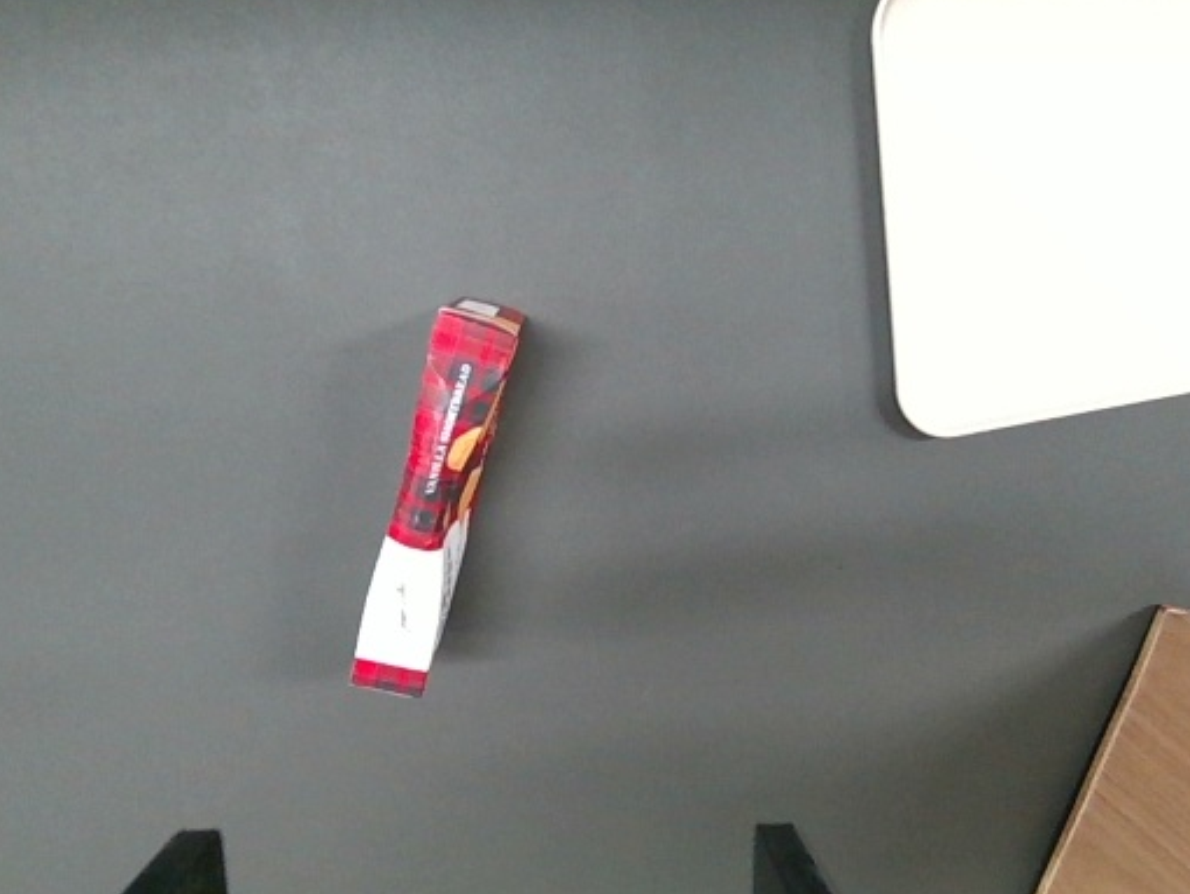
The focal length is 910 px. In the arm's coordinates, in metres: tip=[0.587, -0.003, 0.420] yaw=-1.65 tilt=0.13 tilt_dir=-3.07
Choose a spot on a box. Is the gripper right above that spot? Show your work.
Box: pixel (437, 503)
Where the gripper would land: (511, 430)
Offset right in the image ~ -0.037 m
Offset up in the image ~ -0.018 m
Image right, in the arm's axes = (cos(yaw), sin(yaw)) = (cos(-1.65), sin(-1.65)) = (-0.079, -0.997)
Image up, in the arm's axes = (-sin(yaw), cos(yaw)) = (0.997, -0.079)
Move = offset right * image right + offset up * image up = -0.037 * (-0.079, -0.997) + (-0.018) * (0.997, -0.079) = (-0.015, 0.038) m
Target = tip + move = (0.587, -0.003) + (-0.015, 0.038) = (0.572, 0.035) m
Distance to move = sqrt((-0.015)**2 + 0.038**2) = 0.041 m
Lined up (within 0.02 m)? 0.041 >= 0.02, so no
